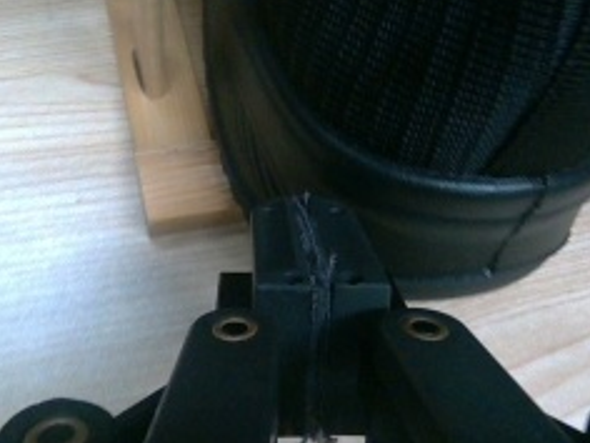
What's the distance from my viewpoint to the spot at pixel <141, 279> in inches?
5.2 inches
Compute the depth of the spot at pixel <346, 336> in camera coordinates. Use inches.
3.2 inches
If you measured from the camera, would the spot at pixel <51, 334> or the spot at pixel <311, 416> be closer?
The spot at pixel <311, 416>
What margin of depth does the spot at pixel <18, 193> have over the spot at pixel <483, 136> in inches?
1.1 inches
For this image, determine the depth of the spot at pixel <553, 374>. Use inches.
5.7 inches
